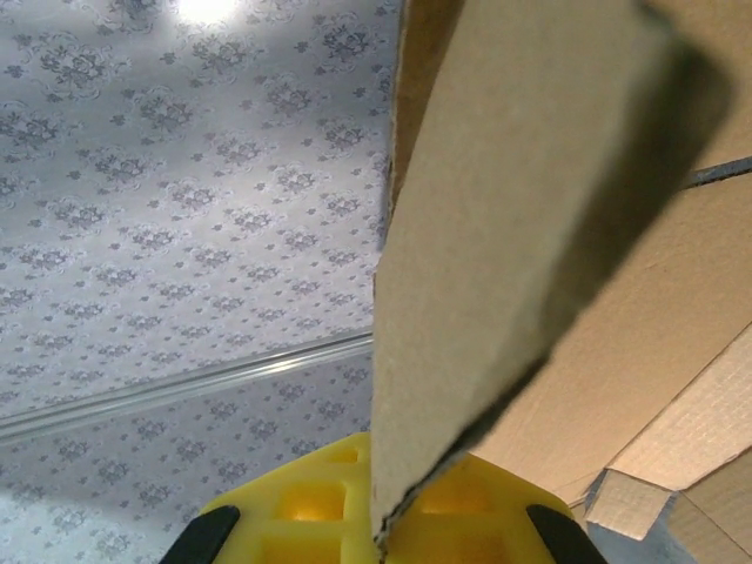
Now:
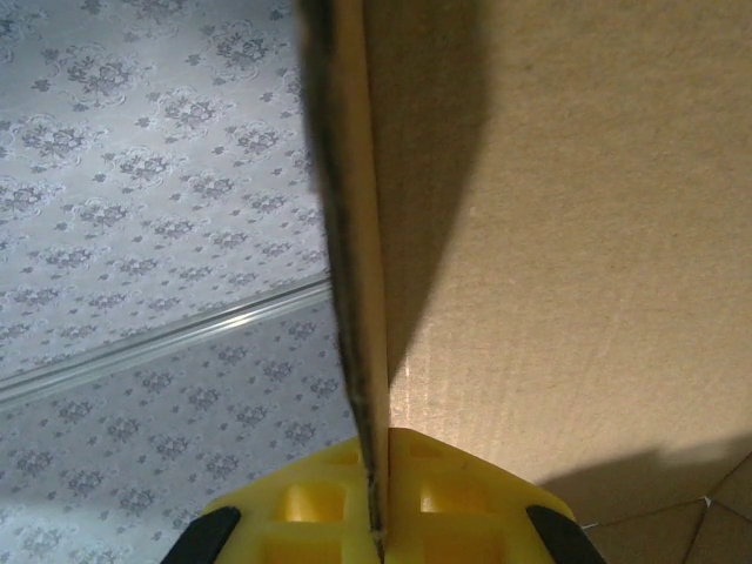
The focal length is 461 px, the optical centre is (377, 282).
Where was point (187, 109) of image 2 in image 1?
[294, 178]
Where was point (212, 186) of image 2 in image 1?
[300, 240]
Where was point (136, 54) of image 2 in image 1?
[267, 137]
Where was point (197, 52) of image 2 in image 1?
[311, 137]
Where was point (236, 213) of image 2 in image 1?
[315, 264]
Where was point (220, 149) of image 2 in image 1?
[312, 211]
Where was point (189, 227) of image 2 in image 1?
[275, 273]
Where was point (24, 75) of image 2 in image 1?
[187, 150]
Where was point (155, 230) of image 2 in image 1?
[248, 274]
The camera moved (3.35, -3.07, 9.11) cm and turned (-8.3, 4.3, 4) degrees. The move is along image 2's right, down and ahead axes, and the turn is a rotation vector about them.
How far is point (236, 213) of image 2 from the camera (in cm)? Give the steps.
In image 1: (315, 264)
Lens distortion: small
Without the rotation = (315, 264) rotated by (8.3, -4.3, -4) degrees = (275, 201)
Disparity in x = 275 - 236 = 39 px
Pixels from centre = 275 - 377 = -102 px
Depth = (focal length × move right - pixels from centre × move ahead) / disparity = (461 × 3.35 - (-102) × 9.11) / 39 = (1544.35 - (-929.22)) / 39 = 2473.57 / 39 = 63.4 cm
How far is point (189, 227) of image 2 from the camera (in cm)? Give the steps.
In image 1: (275, 273)
Lens distortion: small
Without the rotation = (275, 273) rotated by (8.3, -4.3, -4) degrees = (234, 213)
Disparity in x = 234 - 189 = 45 px
Pixels from centre = 234 - 377 = -143 px
Depth = (focal length × move right - pixels from centre × move ahead) / disparity = (461 × 3.35 - (-143) × 9.11) / 45 = (1544.35 - (-1302.73)) / 45 = 2847.08 / 45 = 63.3 cm
